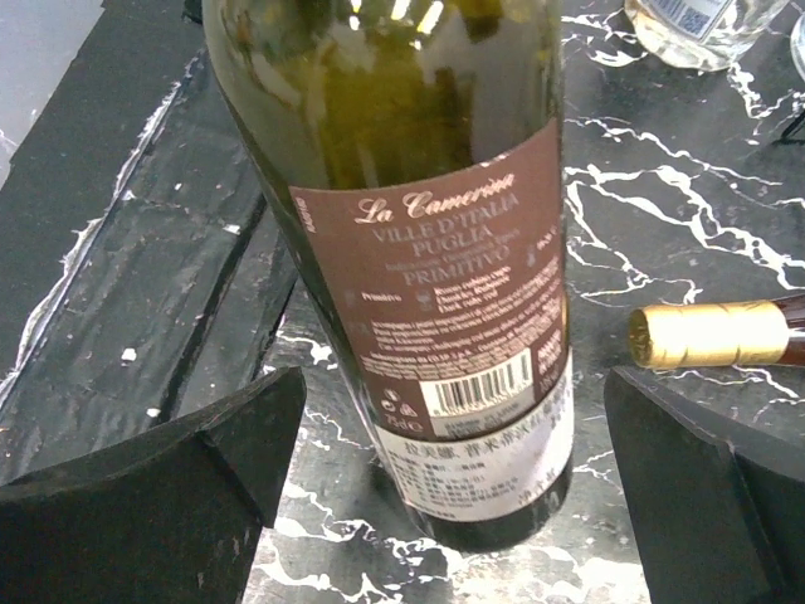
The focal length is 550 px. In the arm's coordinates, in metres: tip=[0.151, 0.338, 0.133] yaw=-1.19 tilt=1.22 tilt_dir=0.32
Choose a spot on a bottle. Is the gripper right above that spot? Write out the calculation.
Bottle: pixel (394, 97)
Going straight down, the gripper lands at: (453, 377)
Gap right in the image ≈ -0.021 m
Gap up in the image ≈ 0.032 m
Image right, in the arm's axes = (cos(yaw), sin(yaw)) = (cos(-1.19), sin(-1.19)) = (0.372, -0.928)
Image up, in the arm's axes = (-sin(yaw), cos(yaw)) = (0.928, 0.372)
Move = gap right * image right + gap up * image up = -0.021 * (0.372, -0.928) + 0.032 * (0.928, 0.372) = (0.022, 0.031) m
Goal = tip + move = (0.151, 0.338) + (0.022, 0.031) = (0.173, 0.369) m
Distance to move = sqrt(0.022^2 + 0.031^2) = 0.038 m
Lined up (within 0.02 m)? 0.038 >= 0.02, so no
